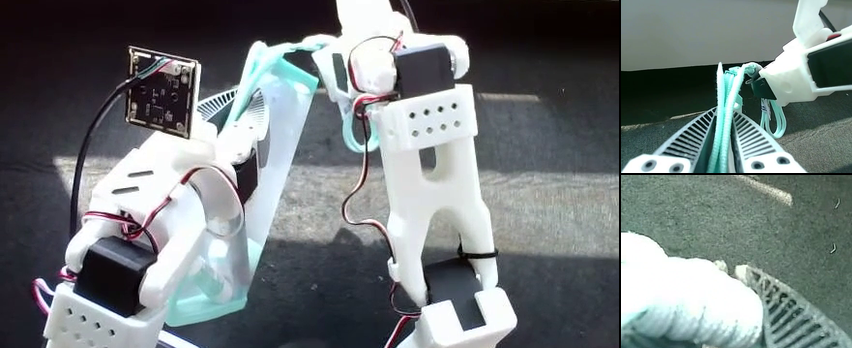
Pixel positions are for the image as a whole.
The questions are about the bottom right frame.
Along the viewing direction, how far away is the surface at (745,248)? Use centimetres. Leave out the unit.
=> 31.2
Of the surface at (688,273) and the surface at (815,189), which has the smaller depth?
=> surface at (688,273)
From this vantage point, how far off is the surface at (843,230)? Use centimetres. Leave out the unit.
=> 31.8
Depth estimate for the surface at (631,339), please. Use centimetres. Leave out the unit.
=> 9.7
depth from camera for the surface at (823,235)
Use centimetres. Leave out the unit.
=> 31.6
